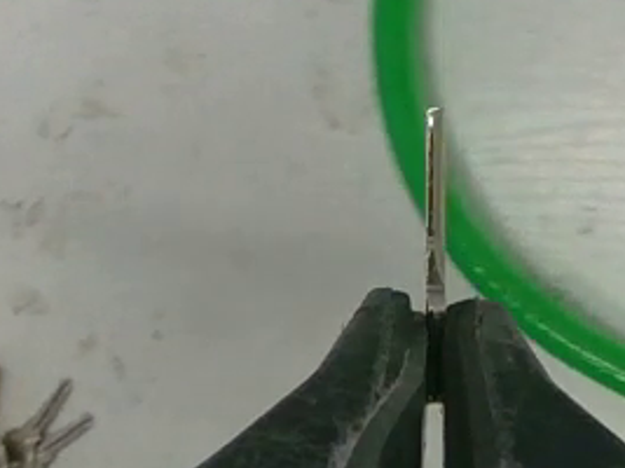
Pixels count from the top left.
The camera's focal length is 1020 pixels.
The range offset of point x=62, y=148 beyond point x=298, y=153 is 6 cm.
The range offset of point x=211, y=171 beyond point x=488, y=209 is 6 cm.
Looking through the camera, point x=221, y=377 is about 33 cm away.
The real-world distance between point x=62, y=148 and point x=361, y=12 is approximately 13 cm.
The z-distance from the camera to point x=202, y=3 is 35 cm.
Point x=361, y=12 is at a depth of 31 cm.
